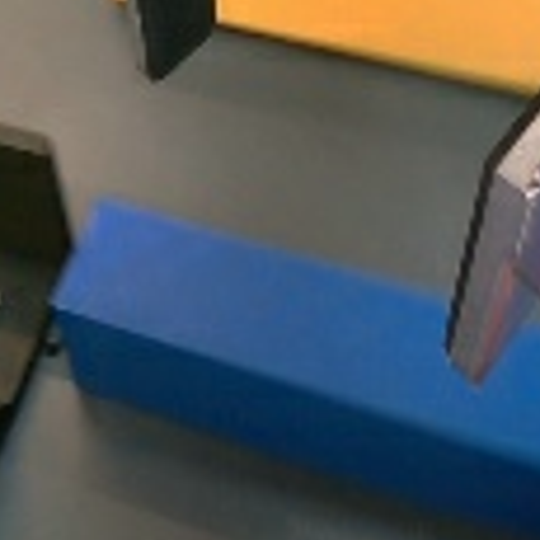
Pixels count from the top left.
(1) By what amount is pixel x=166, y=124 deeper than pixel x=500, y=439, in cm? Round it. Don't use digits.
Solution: twelve centimetres
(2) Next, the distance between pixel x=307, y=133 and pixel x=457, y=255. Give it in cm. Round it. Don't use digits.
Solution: eight centimetres
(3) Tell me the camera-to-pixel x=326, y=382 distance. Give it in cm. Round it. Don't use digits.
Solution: twenty-two centimetres
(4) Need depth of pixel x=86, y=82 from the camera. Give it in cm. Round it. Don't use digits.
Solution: thirty-four centimetres
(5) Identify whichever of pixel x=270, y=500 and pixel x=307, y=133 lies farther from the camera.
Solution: pixel x=307, y=133
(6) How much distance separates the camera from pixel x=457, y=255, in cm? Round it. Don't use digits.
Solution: twenty-nine centimetres
